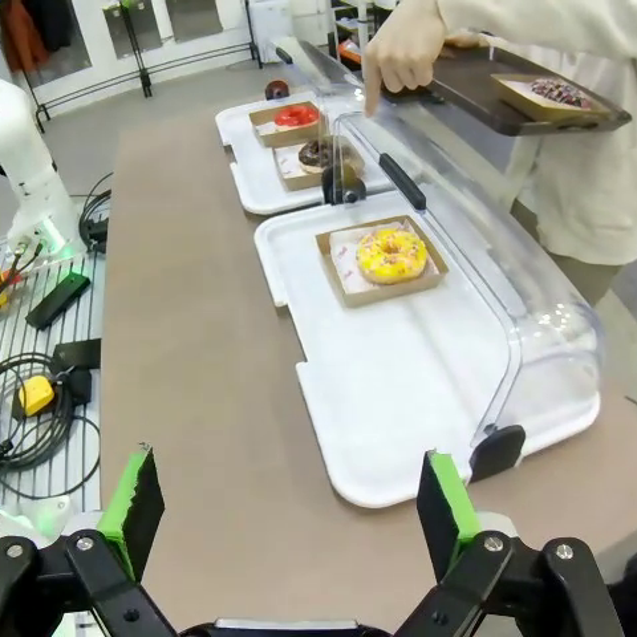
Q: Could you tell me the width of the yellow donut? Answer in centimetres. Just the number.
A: 9.1
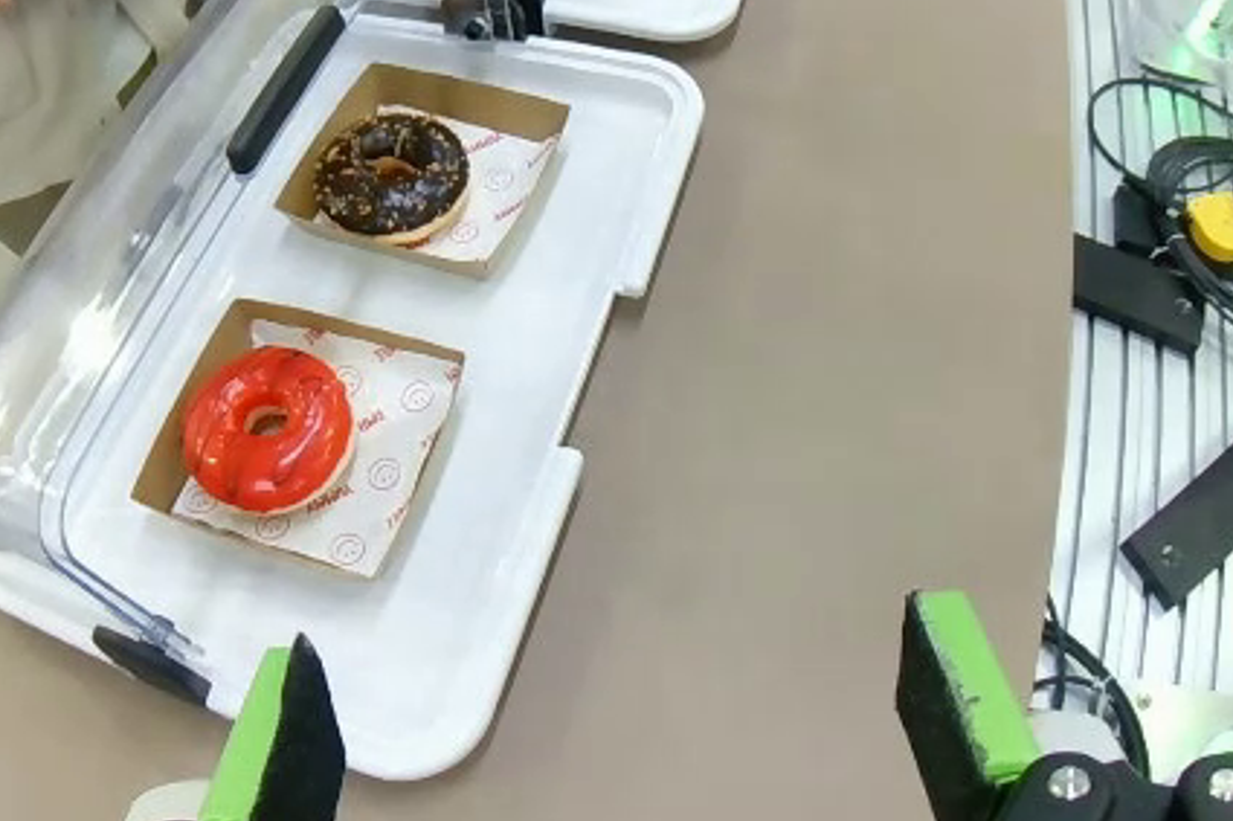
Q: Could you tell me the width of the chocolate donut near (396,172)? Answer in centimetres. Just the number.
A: 9.1
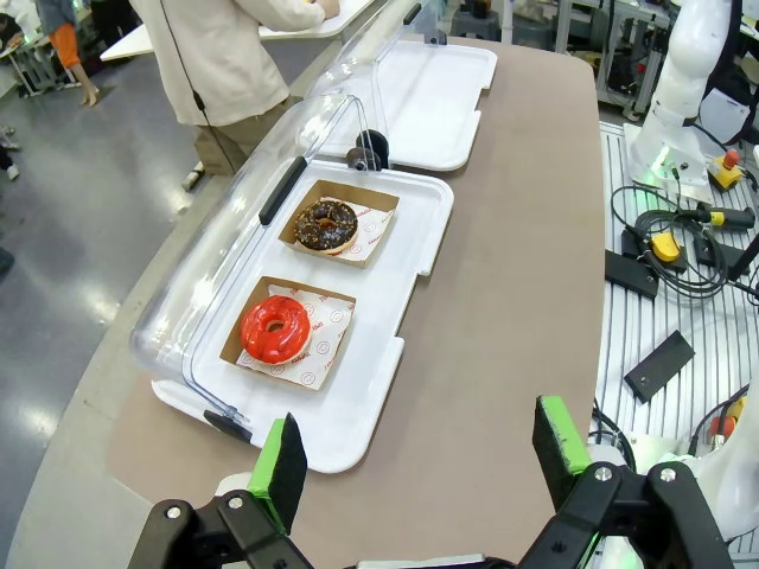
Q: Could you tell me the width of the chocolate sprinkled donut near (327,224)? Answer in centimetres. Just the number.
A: 9.1
